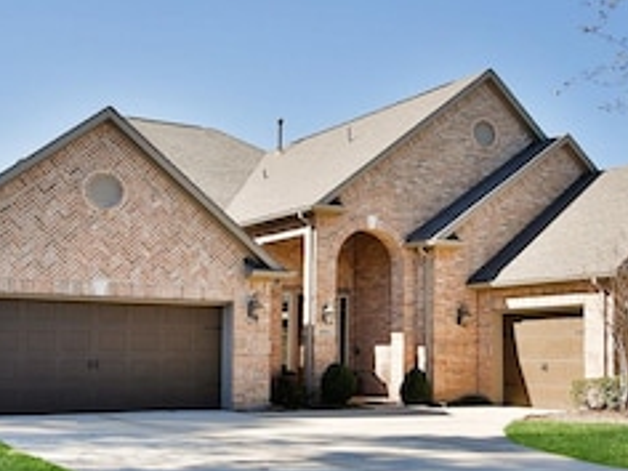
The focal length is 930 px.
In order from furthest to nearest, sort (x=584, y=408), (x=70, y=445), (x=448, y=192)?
(x=448, y=192) > (x=584, y=408) > (x=70, y=445)

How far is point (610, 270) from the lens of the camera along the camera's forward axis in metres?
19.4

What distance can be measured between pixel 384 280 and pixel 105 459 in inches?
538

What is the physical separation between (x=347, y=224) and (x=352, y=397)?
13.4ft

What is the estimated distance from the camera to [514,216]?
23494 millimetres

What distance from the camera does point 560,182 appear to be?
966 inches

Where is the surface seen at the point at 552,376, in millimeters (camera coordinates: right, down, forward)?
(5529, 3286, 21417)

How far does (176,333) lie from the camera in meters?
18.6

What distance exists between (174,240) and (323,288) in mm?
4455

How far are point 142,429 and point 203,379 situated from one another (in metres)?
4.79

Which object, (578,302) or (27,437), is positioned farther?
(578,302)

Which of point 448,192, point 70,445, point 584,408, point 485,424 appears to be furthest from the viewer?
point 448,192

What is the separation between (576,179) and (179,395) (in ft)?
40.8

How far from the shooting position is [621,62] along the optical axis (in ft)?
44.2

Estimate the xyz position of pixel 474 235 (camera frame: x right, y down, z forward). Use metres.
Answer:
(3.93, 0.03, 22.86)

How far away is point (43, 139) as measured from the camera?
59.5 ft

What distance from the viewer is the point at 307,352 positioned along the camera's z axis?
69.1 ft

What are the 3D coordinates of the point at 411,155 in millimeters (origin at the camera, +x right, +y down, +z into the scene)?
(2375, -1912, 23104)

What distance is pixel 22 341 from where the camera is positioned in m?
17.0

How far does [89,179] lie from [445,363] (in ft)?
31.0

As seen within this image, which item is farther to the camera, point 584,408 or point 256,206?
point 256,206

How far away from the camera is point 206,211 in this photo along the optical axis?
61.2 ft

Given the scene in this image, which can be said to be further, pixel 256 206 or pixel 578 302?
pixel 256 206
